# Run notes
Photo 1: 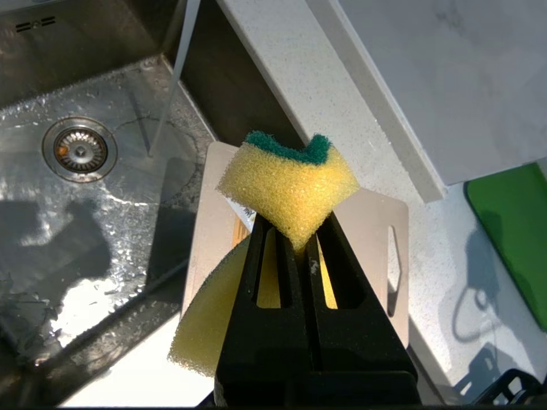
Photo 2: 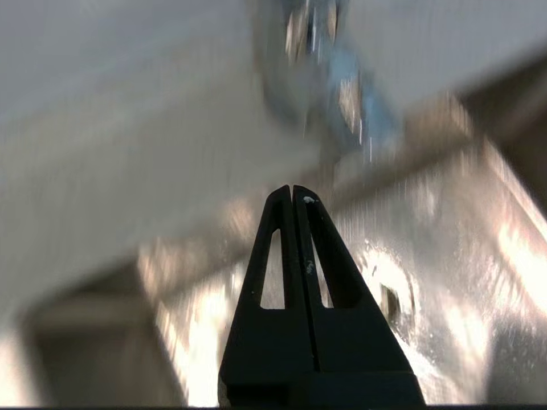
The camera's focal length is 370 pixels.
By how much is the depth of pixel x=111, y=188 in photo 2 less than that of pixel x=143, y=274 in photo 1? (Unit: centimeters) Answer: 35.6 cm
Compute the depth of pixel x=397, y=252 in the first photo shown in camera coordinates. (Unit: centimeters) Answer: 62.6 cm
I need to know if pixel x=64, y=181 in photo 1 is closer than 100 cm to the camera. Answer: Yep
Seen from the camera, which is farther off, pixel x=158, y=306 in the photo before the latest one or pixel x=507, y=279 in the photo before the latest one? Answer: Pixel x=507, y=279 in the photo before the latest one
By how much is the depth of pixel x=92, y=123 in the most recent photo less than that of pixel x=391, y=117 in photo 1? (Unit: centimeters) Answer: 36.7 cm
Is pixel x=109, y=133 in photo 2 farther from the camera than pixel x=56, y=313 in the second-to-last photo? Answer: Nope
